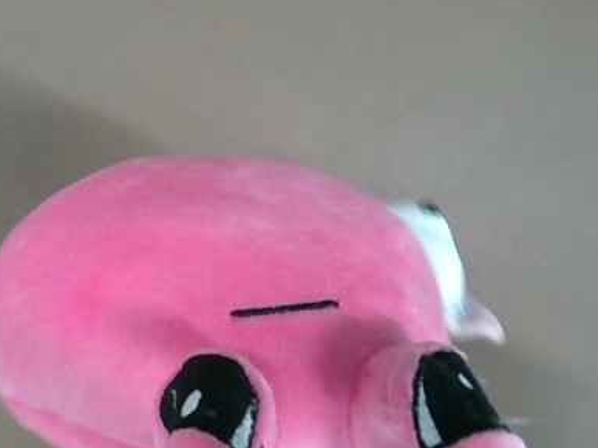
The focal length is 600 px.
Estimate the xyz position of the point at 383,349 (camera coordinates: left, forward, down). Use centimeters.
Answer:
(-2.6, 18.3, 3.9)

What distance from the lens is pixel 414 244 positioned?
221mm

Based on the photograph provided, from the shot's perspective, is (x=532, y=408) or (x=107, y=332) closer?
(x=107, y=332)

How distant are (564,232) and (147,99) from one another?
1.370ft

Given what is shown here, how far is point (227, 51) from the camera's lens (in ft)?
1.628

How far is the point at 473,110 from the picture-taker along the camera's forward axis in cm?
56.0

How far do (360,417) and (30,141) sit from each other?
15.68 inches

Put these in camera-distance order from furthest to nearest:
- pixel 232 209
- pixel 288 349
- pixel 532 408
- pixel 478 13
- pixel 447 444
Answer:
pixel 532 408 → pixel 478 13 → pixel 232 209 → pixel 288 349 → pixel 447 444

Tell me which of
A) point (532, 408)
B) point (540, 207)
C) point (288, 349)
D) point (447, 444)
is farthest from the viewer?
point (532, 408)

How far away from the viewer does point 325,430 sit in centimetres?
18.5

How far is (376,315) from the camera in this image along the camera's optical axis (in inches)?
7.59

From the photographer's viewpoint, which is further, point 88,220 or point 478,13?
point 478,13

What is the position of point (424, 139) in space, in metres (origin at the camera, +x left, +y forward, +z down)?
(-0.111, 0.554, -0.074)

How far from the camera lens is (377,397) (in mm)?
168

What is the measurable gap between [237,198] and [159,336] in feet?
0.188

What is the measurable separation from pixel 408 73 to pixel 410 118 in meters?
0.038

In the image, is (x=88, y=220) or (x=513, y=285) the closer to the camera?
(x=88, y=220)

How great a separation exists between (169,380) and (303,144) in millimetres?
392

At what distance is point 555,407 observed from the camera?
65.2 centimetres

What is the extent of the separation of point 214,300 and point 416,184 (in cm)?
40.1

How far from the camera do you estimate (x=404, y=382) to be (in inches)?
6.37

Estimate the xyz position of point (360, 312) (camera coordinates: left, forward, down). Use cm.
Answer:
(-2.0, 19.2, 2.9)

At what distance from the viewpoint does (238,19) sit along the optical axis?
493mm
